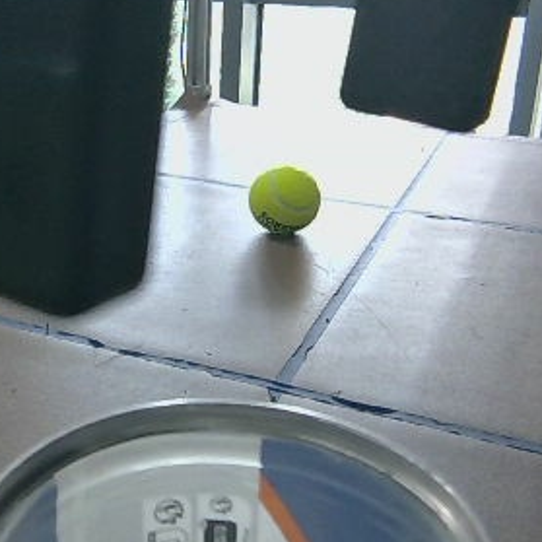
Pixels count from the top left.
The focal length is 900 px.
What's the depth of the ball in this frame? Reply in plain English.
Estimated at 0.834 meters.
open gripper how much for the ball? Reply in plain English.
0.063 meters, roughly.
